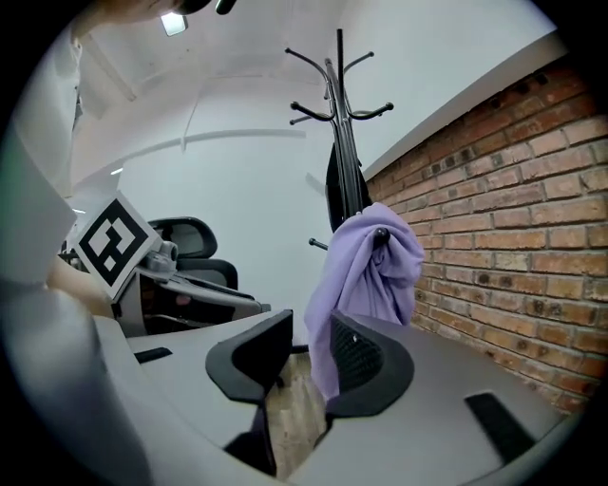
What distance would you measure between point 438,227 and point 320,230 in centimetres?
88.1

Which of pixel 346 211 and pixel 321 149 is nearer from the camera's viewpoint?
pixel 346 211

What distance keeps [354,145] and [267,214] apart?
3.165 ft

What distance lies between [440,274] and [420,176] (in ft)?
1.365

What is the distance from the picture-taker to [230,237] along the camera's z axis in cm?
107.8

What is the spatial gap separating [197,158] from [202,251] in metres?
1.182

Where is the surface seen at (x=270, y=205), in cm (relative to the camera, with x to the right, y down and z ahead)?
(-32.0, -30.0, 115.2)

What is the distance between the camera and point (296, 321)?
45.53 inches

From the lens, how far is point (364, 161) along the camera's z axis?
67.0cm

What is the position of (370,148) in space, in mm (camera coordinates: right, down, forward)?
(305, -456, 599)

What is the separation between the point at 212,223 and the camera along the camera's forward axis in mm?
1051

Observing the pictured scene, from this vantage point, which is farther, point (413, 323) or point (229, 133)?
point (229, 133)

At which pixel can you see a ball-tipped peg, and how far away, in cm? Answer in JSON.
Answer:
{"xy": [381, 233], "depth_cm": 16.1}

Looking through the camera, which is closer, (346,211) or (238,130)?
(346,211)

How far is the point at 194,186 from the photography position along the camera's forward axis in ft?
3.362

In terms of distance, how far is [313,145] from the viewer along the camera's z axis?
1152 millimetres

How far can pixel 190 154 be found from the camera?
1010 mm

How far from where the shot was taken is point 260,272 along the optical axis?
1.115 meters
